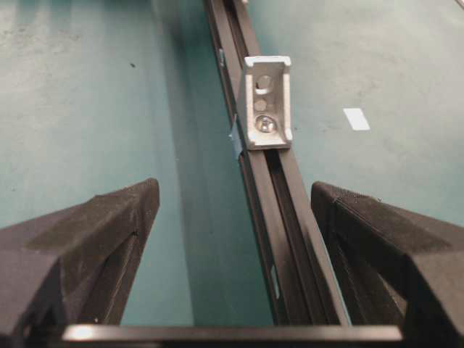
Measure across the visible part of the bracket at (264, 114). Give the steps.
True span ≈ 3.8 cm
Edge pixels: (263, 56), (265, 149)
Span in pixels = √((265 - 263)² + (149 - 56)²) = 93 px
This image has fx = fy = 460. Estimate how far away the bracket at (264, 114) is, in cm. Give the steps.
Depth = focal length · true span / span in pixels = 460 · 3.8 / 93 = 18.8 cm
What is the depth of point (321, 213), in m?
0.156
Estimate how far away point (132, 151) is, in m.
0.235
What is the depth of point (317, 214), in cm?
16.1
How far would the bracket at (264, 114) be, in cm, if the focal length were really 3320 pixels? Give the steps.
Depth = focal length · true span / span in pixels = 3320 · 3.8 / 93 = 135.7 cm
